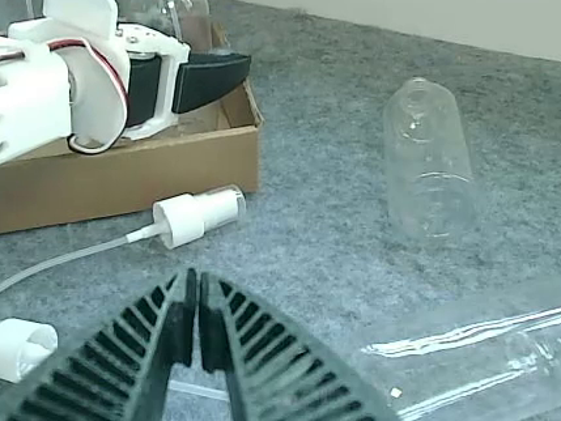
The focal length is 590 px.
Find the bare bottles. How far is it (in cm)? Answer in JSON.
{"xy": [428, 164], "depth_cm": 31.6}
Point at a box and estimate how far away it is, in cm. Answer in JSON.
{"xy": [107, 183], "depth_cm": 28.0}
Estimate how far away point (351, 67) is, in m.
0.409
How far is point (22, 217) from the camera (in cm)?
28.4
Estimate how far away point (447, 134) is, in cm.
33.6
